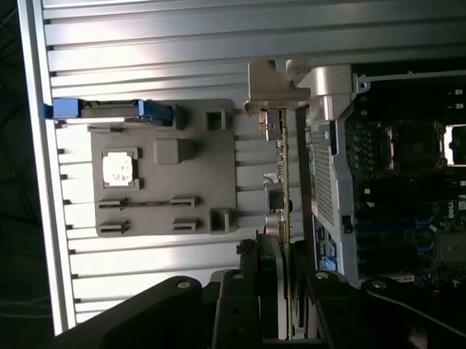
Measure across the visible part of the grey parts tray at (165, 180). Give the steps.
Actual size ≈ 21.6 cm
Opposite edges: (93, 170), (234, 165)
Size in pixels = √((234 - 93)² + (170 - 165)²) = 141 px
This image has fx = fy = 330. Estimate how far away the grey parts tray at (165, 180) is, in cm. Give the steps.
Distance from the camera = focal length × actual size / size in pixels = 330 × 21.6 / 141 = 50.6 cm
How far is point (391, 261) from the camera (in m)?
0.499
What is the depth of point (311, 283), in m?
0.104
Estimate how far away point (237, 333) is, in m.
0.076
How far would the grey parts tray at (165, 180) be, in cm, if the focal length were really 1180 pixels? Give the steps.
Distance from the camera = focal length × actual size / size in pixels = 1180 × 21.6 / 141 = 180.8 cm
